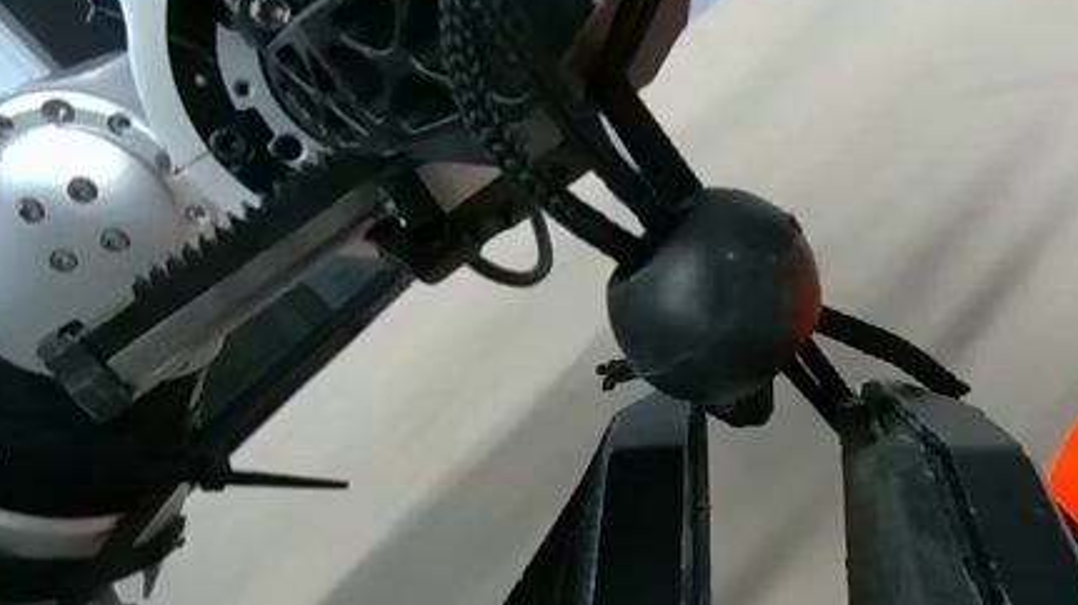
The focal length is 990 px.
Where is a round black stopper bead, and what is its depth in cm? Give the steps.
Position in the image: (716, 301)
Edges: (646, 381), (797, 221)
Size in pixels = sqrt((797 - 646)^2 + (381 - 221)^2) = 220 px
True size: about 2.1 cm
Distance from the camera = focal length * true size / size in pixels = 990 * 2.1 / 220 = 9.4 cm
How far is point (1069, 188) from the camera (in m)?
0.31
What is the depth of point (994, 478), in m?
0.07
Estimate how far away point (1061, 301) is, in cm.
27.3
